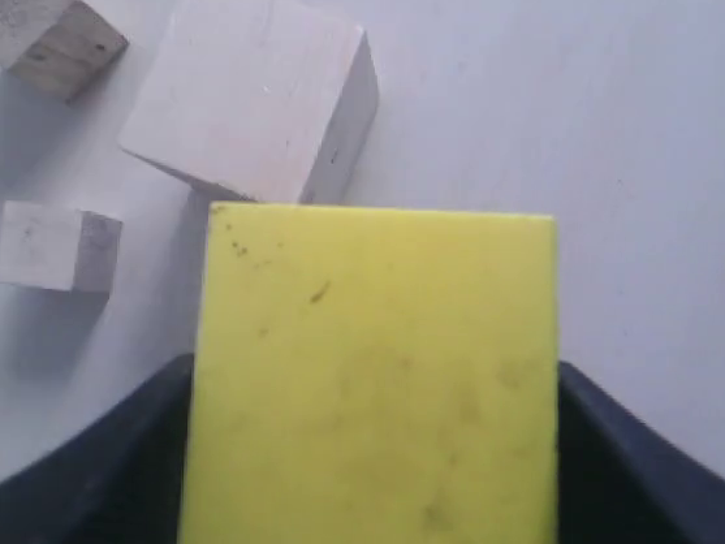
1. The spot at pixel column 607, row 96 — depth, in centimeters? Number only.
32.0
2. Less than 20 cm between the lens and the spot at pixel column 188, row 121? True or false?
false
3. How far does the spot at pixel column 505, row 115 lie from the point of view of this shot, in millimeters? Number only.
325
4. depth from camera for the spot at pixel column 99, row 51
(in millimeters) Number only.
338
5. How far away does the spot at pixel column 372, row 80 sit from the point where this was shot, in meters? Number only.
0.299
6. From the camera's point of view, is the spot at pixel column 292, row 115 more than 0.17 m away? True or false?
true
